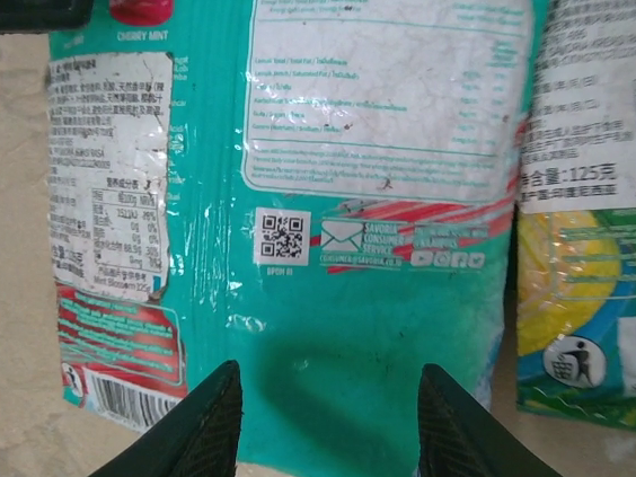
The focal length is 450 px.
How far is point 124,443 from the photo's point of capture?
0.154 meters

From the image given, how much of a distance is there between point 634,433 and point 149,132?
5.30 inches

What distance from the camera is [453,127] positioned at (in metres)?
0.091

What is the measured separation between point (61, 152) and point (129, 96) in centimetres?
2.7

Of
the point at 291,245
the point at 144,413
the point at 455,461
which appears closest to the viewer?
the point at 455,461

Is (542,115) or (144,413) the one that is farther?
(144,413)

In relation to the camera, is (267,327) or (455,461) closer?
(455,461)

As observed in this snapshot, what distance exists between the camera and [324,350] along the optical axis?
0.097 meters

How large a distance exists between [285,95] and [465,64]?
0.038 m

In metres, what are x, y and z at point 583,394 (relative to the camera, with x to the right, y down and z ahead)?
(0.058, 0.034, 0.095)

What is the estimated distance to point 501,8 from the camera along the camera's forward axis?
9.1cm

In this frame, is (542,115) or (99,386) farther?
(99,386)

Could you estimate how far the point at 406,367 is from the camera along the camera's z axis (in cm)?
9.7

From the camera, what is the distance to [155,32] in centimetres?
9.9

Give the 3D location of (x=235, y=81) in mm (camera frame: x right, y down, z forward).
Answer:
(-17, -33, 94)

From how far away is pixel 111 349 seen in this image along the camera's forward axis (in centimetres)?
11.7

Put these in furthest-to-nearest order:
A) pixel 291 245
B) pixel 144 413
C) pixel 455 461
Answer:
1. pixel 144 413
2. pixel 291 245
3. pixel 455 461

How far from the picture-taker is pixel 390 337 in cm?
9.6

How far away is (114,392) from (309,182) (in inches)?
3.18

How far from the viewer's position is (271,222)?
9.5 cm

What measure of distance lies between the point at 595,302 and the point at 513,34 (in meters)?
0.060

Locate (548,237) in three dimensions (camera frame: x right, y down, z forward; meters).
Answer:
(0.051, 0.000, 0.097)

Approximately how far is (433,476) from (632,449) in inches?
2.25
